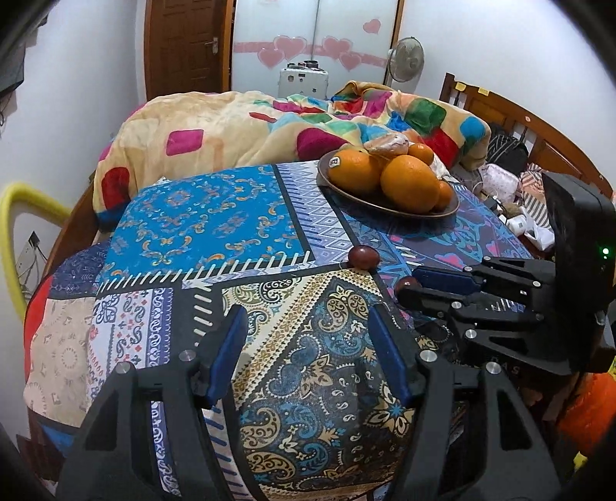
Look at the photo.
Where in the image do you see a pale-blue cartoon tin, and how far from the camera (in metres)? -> Not in view
